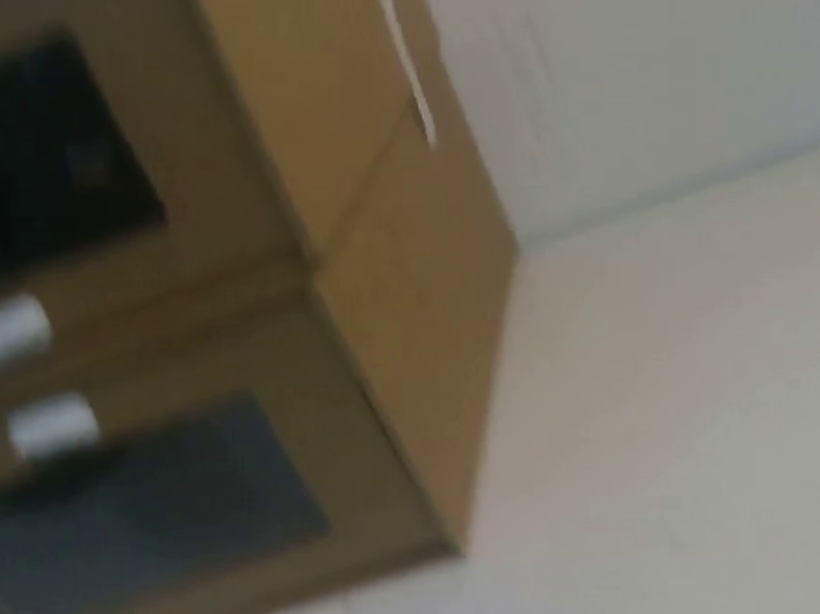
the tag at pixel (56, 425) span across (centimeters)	2.3
